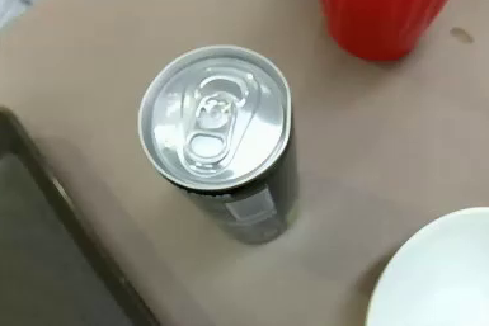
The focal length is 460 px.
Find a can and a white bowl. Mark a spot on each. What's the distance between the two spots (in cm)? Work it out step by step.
Can: pixel (214, 126), depth ≈ 14.4 cm
White bowl: pixel (476, 319), depth ≈ 20.1 cm
Difference in the image plane ≈ 15.5 cm
Depth difference = 20.1 − 14.4 = 5.7 cm
Total distance = √(difference in the image plane² + depth difference²) = √(15.5² + 5.7²) = 16.5 cm
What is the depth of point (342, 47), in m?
0.26
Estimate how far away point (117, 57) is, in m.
0.29
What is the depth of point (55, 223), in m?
0.27
